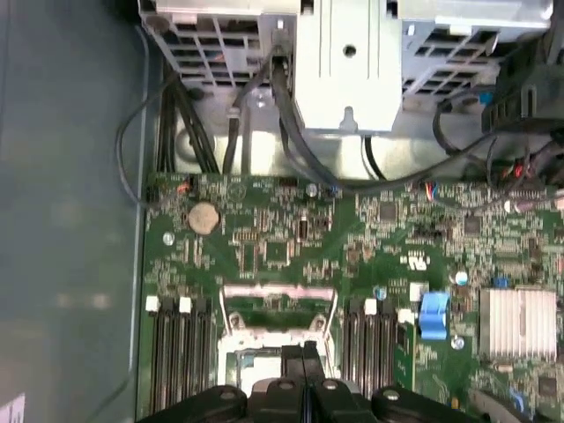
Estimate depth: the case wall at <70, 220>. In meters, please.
0.155 metres

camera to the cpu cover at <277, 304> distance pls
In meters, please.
0.231 metres

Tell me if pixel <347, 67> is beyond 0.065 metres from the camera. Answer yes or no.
Yes

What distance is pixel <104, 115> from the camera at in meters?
0.181 metres

